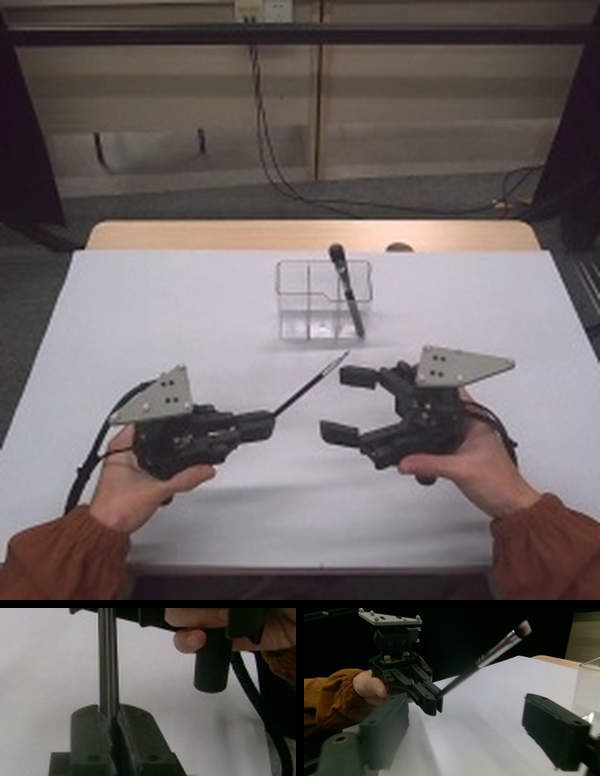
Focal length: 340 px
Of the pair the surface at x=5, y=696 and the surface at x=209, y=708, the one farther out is the surface at x=209, y=708.
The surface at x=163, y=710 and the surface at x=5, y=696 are 15.7 cm apart.
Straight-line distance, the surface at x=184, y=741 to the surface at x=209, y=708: 8.0 cm.
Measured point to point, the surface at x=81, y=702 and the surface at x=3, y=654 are 11.8 cm apart.
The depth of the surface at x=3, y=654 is 36.8 cm.
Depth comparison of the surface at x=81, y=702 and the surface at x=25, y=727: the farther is the surface at x=81, y=702.
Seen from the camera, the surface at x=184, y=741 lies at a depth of 31.7 cm.
